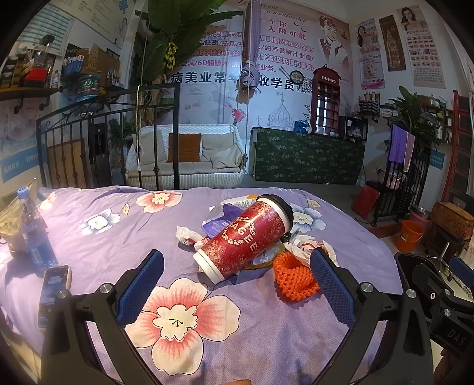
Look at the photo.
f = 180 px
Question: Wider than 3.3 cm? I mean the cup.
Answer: yes

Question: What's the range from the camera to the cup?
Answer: Maybe 28.1 cm.

